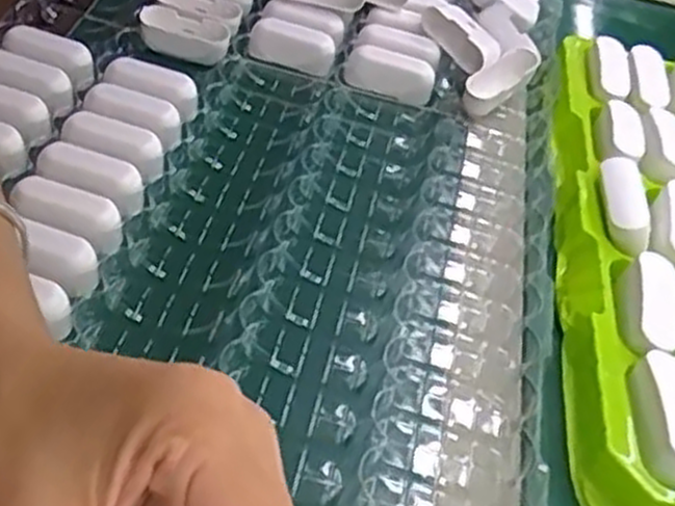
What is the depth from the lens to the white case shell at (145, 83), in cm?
55.5
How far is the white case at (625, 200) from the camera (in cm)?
50.9
